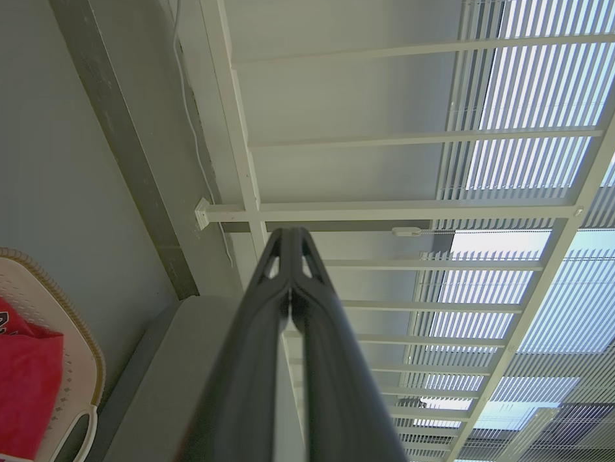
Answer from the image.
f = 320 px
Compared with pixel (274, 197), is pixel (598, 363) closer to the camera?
Nope
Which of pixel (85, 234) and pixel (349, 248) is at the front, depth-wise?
pixel (85, 234)
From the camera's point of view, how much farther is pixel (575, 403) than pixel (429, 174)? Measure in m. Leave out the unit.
0.54
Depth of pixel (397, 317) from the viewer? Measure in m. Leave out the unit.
1.22
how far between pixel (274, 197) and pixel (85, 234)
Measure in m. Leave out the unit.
0.68
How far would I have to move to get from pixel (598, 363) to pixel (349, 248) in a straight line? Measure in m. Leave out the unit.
1.23
